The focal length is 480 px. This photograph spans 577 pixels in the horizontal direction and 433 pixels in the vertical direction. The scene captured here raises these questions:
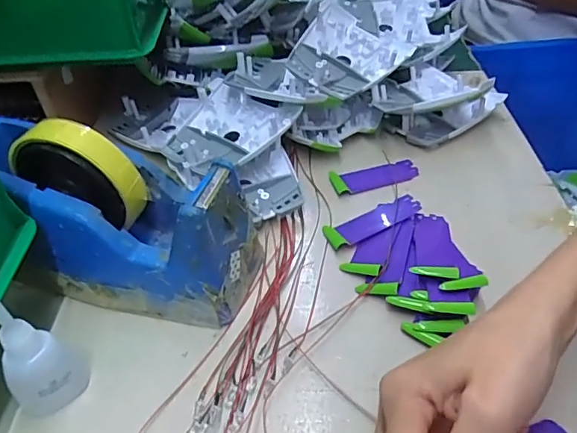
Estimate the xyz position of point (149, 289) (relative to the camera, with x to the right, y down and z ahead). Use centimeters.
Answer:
(-8.8, 4.7, 31.1)

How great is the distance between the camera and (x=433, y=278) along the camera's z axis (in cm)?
31.7

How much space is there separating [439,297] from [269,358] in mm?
116

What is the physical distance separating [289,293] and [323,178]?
12.5cm

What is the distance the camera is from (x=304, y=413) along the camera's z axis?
27.6 centimetres

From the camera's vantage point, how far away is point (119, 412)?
0.282m

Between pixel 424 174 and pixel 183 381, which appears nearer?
pixel 183 381

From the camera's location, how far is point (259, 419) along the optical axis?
27.4 cm

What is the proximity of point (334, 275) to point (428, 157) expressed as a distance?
6.47 inches

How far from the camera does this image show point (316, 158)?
0.441 meters

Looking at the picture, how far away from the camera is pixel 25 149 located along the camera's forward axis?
29.8 centimetres

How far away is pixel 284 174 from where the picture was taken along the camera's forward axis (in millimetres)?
415

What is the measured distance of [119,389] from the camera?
0.957ft

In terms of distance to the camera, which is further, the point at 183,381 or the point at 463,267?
the point at 463,267

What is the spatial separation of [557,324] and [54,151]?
28.6cm

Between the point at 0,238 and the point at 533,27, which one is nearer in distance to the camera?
the point at 0,238

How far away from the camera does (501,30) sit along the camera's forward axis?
0.784m

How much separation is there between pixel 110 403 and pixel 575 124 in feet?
2.588

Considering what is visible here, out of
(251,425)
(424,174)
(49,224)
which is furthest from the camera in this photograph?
(424,174)

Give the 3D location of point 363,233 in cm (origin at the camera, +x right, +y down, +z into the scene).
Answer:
(5.8, 1.3, 37.1)

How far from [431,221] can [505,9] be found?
0.566 meters

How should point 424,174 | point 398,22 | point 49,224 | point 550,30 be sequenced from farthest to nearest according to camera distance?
point 550,30 > point 398,22 > point 424,174 > point 49,224

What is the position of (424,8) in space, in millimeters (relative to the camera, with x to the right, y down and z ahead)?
(158, -241, 553)
